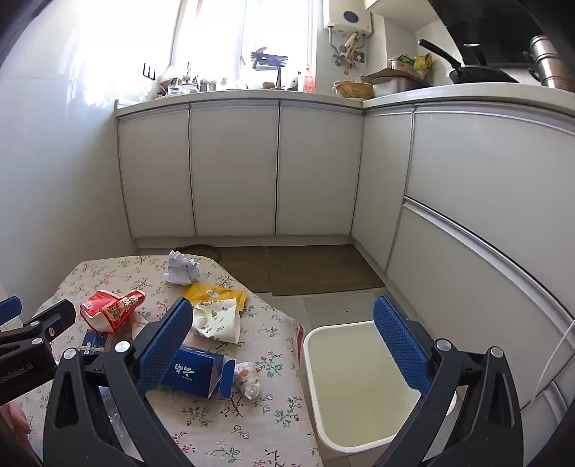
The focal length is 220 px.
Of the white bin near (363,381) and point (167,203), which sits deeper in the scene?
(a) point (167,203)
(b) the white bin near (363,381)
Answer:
a
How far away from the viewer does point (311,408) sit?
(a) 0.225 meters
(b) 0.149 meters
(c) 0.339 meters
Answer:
a
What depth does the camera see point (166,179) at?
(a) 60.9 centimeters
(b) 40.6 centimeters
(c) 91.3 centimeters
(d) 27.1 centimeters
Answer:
c
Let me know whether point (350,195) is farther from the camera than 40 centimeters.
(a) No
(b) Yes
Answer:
b
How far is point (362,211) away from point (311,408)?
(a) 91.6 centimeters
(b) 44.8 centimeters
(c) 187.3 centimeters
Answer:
a
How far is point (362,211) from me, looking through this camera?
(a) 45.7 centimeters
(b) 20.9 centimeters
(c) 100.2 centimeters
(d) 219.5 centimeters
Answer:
c
